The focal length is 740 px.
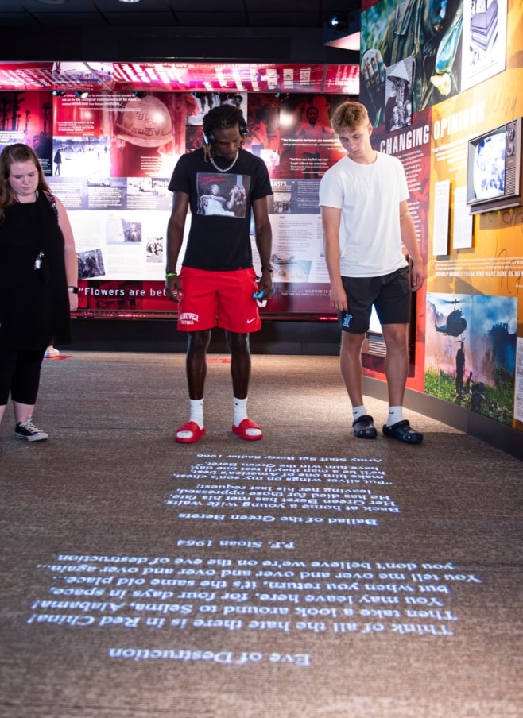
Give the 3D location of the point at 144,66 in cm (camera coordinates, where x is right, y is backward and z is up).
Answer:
(-113, -706, 282)

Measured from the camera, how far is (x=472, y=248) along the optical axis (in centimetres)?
378

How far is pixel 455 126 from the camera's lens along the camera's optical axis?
13.1ft

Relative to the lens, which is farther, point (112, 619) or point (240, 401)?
point (240, 401)

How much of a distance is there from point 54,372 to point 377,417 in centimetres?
298

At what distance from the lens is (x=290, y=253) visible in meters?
8.22

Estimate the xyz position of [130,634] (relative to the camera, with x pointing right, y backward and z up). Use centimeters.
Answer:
(-26, -147, -54)

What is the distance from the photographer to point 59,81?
305 inches

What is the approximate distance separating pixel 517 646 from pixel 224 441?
2.08 meters

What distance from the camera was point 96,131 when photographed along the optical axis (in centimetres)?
815

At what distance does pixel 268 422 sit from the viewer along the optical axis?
3.92 meters

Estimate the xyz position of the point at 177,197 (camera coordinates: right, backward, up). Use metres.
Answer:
(-0.37, -3.29, 0.72)

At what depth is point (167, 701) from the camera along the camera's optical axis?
1234mm

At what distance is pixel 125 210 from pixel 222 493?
6.23 meters

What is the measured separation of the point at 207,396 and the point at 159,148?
4.27m

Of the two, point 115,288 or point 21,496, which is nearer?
point 21,496

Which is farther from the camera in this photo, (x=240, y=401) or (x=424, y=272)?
(x=424, y=272)

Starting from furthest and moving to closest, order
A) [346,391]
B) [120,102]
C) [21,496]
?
[120,102] → [346,391] → [21,496]

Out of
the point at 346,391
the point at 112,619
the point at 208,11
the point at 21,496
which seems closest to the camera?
the point at 112,619

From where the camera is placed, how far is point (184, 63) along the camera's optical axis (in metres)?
6.91

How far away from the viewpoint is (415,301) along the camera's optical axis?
15.1ft

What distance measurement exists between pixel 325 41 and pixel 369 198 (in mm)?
3939

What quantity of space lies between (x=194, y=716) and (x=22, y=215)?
242 cm
